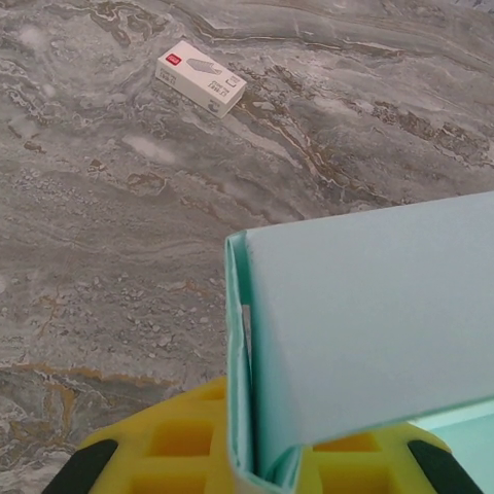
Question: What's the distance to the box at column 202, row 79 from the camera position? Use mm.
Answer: 268 mm.

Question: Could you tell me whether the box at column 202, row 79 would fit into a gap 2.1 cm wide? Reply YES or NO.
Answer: NO.

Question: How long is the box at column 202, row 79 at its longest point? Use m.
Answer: 0.057 m.

